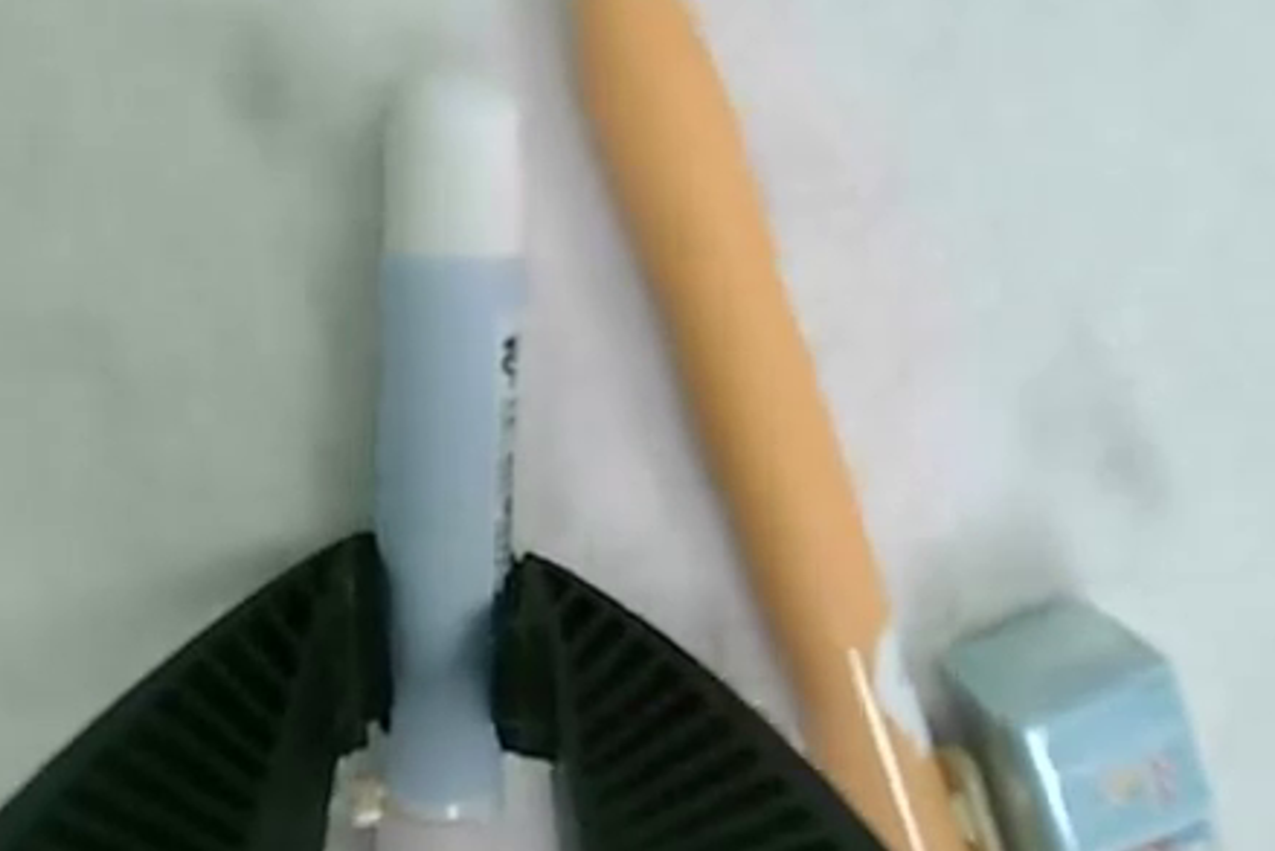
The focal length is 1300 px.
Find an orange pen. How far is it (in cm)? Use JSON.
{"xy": [724, 329], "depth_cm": 11.4}
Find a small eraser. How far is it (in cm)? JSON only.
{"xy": [1102, 823], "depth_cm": 11.7}
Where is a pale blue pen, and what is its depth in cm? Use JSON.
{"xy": [442, 387], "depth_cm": 11.5}
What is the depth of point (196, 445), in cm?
11.7
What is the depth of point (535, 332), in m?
0.12
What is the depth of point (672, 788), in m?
0.10
